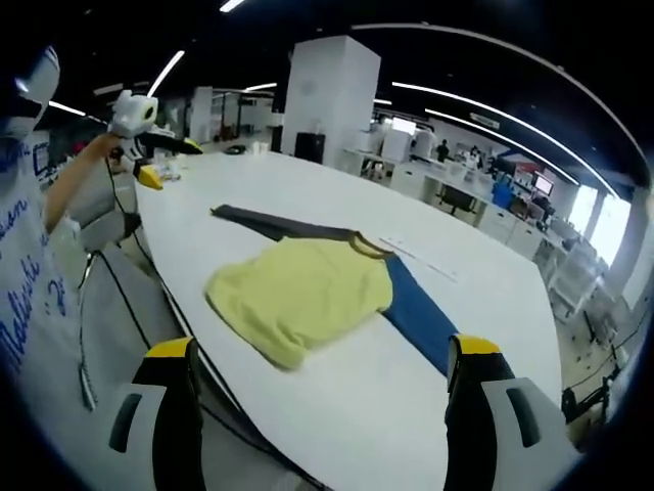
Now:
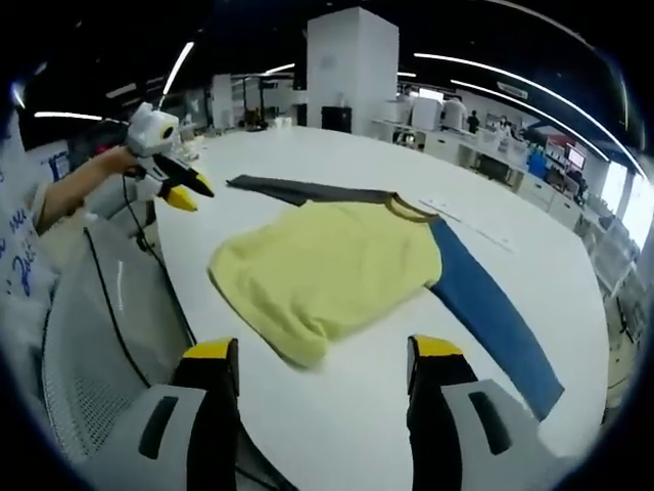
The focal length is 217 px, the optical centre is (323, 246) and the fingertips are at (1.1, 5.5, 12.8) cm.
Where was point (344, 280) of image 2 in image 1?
[316, 306]
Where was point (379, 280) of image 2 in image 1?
[342, 307]
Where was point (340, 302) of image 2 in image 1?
[313, 322]
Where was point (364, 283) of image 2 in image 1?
[331, 309]
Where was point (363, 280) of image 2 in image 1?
[330, 306]
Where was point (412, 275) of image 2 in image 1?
[368, 303]
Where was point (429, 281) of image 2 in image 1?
[381, 308]
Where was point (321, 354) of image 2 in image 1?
[301, 360]
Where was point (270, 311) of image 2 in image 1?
[258, 327]
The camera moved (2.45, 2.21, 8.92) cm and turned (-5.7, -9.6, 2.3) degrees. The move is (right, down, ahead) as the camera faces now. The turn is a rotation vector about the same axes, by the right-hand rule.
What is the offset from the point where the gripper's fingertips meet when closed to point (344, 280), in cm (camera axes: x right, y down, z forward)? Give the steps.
In image 1: (316, 306)
Lens distortion: too large to triangulate
Estimated depth ≈ 28.9 cm
Right of the camera = (x - centre x) × depth / focal length = (344 - 323) × 28.9 / 217 = 2.8 cm
Down from the camera = (y - centre y) × depth / focal length = (280 - 246) × 28.9 / 217 = 4.5 cm
Offset = (right, down, depth) - fingertips = (2.8, 4.5, 28.9) - (1.1, 5.5, 12.8) = (1.7, -1.0, 16.1) cm
Between the fingers? no
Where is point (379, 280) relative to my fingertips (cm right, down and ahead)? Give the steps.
In image 1: (342, 307)
Lens distortion: small
Corrected for the turn = (342, 307) rotated by (5.7, 9.6, -2.3) degrees = (381, 284)
Disparity in y = 284 - 280 = 4 px, too small to triangulate
Estimated depth ≈ 28.7 cm
Right of the camera ≈ 7.7 cm
Down from the camera ≈ 4.7 cm
Offset = (right, down, depth) - fingertips = (7.7, 4.7, 28.7) - (1.1, 5.5, 12.8) = (6.6, -0.8, 15.9) cm
Between the fingers? no
